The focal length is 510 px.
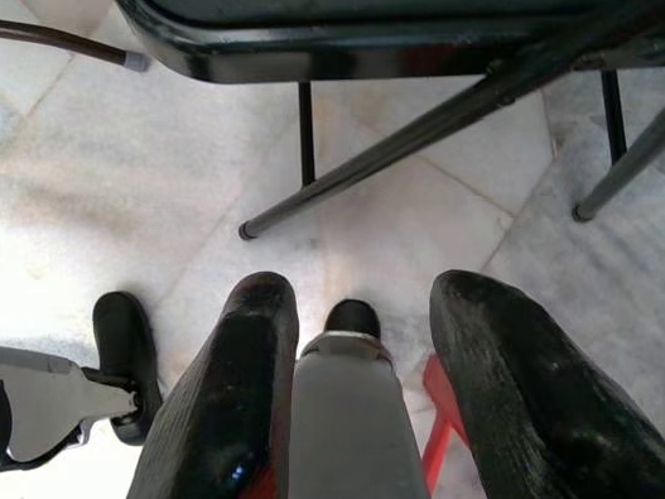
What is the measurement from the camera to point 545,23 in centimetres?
25.5

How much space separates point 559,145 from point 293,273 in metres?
0.380

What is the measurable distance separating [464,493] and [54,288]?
1.947 ft

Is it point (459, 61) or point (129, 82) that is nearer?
point (459, 61)

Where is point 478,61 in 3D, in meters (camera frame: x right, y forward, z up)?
(0.075, 0.268, 0.097)

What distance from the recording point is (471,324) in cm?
8.1

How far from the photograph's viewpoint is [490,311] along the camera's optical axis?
78mm

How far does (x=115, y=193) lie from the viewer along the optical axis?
2.215 ft

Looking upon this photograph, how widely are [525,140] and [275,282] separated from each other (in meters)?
0.644

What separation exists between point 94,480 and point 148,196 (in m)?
0.375

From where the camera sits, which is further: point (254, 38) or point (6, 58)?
point (6, 58)

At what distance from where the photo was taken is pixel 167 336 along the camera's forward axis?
2.135ft

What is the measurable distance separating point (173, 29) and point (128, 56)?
1.570 ft

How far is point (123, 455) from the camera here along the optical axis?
638 millimetres

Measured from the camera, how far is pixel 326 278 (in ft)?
2.147

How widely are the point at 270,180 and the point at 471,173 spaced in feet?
0.855

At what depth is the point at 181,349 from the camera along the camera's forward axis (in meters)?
0.649

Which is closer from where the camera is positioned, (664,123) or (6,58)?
(664,123)

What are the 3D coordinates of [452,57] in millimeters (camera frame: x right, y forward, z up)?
(61, 265, 98)

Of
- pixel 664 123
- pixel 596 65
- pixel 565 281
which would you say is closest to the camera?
pixel 596 65

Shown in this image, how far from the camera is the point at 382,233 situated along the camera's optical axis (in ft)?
2.165

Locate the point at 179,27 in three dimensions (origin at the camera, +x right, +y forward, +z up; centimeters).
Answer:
(-7.9, 25.9, 11.4)

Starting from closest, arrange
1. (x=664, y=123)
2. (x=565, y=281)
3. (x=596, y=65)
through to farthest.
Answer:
(x=596, y=65) < (x=664, y=123) < (x=565, y=281)
